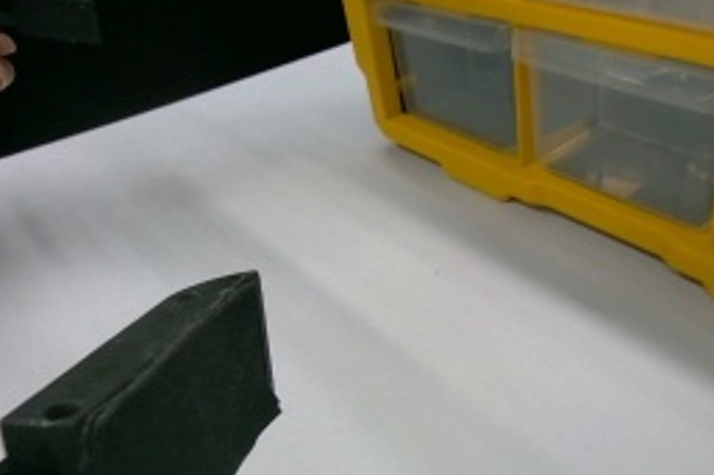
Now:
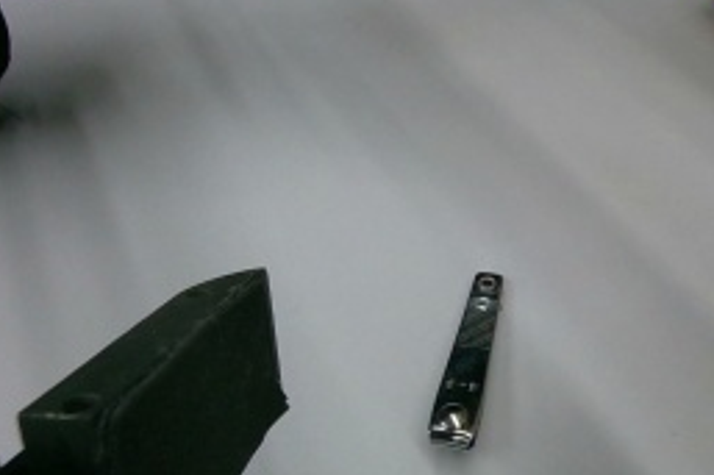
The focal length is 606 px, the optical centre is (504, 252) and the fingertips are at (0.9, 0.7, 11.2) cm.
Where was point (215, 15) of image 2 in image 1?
[46, 207]
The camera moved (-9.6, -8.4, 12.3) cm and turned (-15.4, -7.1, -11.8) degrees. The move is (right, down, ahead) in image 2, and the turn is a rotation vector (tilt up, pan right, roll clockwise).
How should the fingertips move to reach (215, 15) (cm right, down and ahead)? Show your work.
In image 1: (46, 207)
Lens distortion: small
Without the rotation = (46, 207) rotated by (15.4, 7.1, 11.8) degrees = (160, -40)
Shift in x = 160 - 215 = -55 px
Pixels from centre = 160 - 504 = -344 px
Depth = (focal length × move right - pixels from centre × move ahead) / shift = (606 × (-9.6) - (-344) × 12.3) / (-55) = (-5817.6 - (-4231.2)) / (-55) = -1586.4 / (-55) = 28.8 cm
Right of the camera ≈ -13.9 cm
Down from the camera ≈ -11.4 cm
From the fingertips = (right, down, depth) - fingertips = (-13.9, -11.4, 28.8) - (0.9, 0.7, 11.2) = (-14.8, -12.1, 17.6) cm
Between the fingers? no
